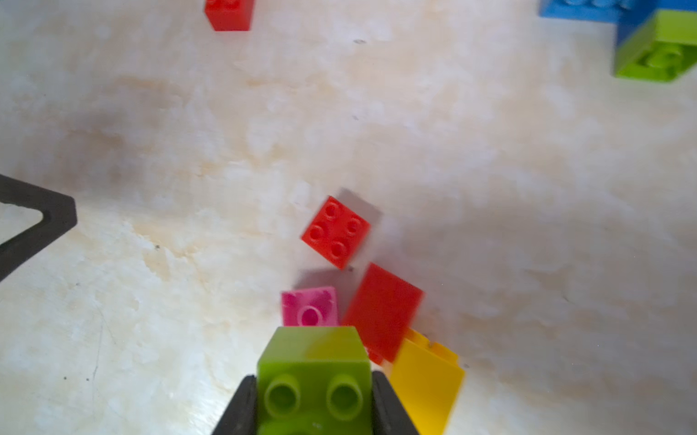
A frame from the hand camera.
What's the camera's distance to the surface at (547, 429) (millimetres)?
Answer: 181 mm
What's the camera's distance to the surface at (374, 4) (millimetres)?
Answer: 243 mm
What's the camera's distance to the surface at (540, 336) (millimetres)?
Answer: 191 mm
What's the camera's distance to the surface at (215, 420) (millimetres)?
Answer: 186 mm
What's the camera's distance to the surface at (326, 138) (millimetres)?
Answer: 222 mm
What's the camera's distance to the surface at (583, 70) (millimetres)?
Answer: 224 mm
